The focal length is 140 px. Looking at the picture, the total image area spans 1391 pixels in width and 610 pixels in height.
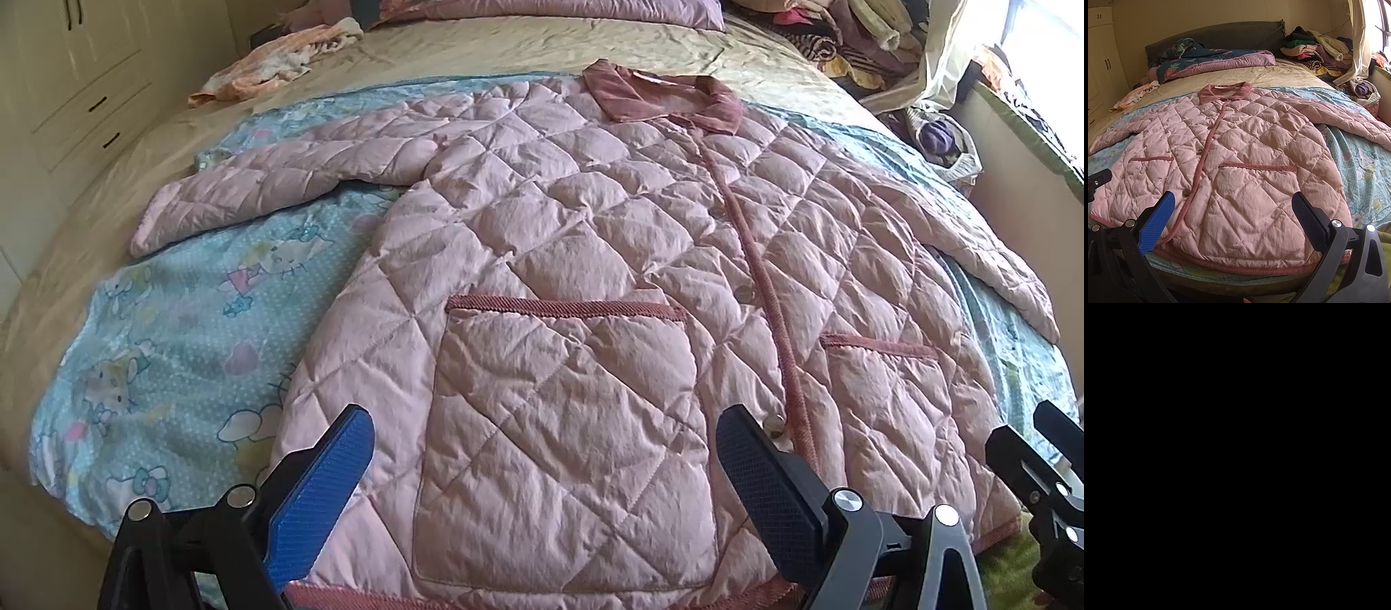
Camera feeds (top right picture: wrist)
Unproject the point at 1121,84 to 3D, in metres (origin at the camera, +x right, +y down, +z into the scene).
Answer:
(-2.270, -1.309, 1.816)

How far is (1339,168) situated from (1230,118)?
11.85 inches

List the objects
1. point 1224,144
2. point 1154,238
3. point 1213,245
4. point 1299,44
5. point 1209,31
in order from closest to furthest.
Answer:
point 1154,238 → point 1213,245 → point 1224,144 → point 1299,44 → point 1209,31

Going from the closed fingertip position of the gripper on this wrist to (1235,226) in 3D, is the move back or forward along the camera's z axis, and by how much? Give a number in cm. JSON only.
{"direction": "forward", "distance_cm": 4.1}

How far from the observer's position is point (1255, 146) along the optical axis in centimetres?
29.2

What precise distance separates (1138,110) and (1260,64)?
1.099 meters

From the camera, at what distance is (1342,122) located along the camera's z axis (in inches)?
13.33

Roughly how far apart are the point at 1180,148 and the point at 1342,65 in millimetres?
1940

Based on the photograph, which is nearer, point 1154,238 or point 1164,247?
point 1154,238

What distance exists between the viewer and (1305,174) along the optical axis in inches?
8.98

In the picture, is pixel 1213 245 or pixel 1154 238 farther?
pixel 1213 245

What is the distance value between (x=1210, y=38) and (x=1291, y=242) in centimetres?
227.4

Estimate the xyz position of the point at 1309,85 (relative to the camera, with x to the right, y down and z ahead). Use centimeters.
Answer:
(40.7, -38.4, 69.7)

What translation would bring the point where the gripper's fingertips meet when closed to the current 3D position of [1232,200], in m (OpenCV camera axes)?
(-0.006, 0.033, 0.071)

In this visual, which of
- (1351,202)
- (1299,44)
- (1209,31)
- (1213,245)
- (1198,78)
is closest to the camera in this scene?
(1213,245)

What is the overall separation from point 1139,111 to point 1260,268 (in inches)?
35.74

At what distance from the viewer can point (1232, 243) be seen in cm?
15.6

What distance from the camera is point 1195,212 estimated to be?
189mm

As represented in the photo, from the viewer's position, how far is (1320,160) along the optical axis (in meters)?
0.235

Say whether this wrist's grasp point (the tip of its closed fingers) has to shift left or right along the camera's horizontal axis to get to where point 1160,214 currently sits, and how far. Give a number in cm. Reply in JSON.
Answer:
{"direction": "left", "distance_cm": 5.0}

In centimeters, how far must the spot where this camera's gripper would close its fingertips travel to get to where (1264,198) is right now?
9.0

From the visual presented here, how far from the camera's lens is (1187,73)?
3.861 ft

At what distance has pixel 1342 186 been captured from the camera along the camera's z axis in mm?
198

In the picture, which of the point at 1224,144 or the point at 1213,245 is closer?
the point at 1213,245

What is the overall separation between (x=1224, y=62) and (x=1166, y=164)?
124.4 centimetres

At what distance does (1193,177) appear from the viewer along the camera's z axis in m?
0.241

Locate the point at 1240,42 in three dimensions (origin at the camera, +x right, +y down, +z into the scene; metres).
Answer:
(0.032, -1.523, 1.582)
